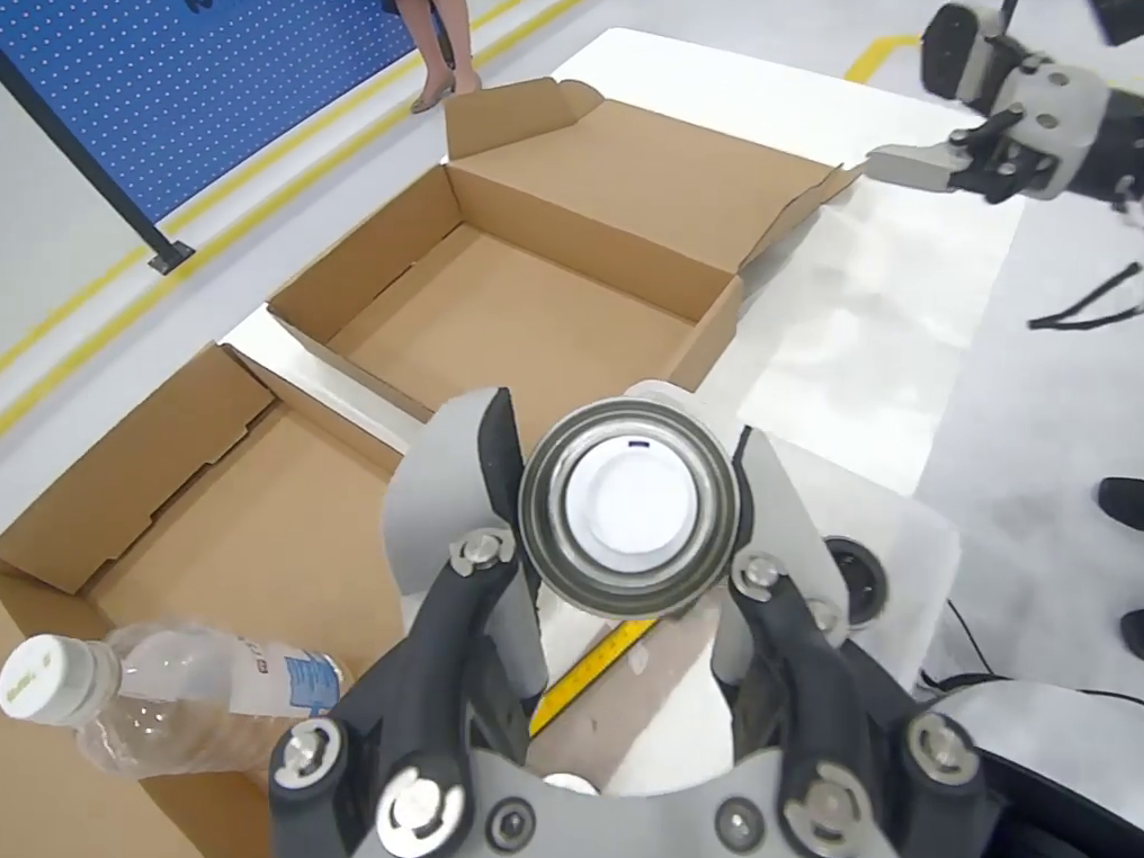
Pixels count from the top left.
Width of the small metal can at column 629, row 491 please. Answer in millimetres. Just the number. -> 46
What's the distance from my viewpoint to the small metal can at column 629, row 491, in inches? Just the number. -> 4.4
